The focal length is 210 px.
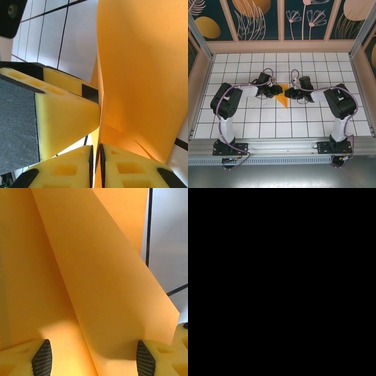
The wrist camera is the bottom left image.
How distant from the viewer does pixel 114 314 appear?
0.100 metres

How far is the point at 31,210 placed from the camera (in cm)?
7.9

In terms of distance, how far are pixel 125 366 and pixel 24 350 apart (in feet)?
0.187

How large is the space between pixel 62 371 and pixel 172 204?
13.6 cm

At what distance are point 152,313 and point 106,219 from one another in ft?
0.173

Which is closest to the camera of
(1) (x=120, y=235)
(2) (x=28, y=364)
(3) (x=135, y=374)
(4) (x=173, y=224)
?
(2) (x=28, y=364)

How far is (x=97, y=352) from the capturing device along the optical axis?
0.350ft

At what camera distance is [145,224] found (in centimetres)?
13.4

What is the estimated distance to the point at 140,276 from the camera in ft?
0.324

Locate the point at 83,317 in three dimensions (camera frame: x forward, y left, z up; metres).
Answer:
(0.099, 0.005, -0.017)

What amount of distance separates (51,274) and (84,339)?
43mm

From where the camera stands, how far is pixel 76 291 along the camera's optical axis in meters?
0.094

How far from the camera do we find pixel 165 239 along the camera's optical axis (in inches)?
6.12

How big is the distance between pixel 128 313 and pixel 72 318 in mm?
28

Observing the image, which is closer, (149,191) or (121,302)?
(121,302)

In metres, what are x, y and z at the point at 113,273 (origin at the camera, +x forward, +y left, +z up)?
(0.094, -0.009, 0.004)

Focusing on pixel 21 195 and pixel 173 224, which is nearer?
pixel 21 195

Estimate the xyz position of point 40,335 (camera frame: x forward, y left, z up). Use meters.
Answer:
(0.093, 0.024, -0.024)

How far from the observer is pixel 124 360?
0.110m

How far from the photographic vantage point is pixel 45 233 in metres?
0.085

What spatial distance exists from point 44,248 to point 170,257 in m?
0.115

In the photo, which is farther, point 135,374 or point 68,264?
point 135,374

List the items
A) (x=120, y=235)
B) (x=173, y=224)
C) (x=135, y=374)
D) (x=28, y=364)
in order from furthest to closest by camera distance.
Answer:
(x=173, y=224), (x=135, y=374), (x=120, y=235), (x=28, y=364)
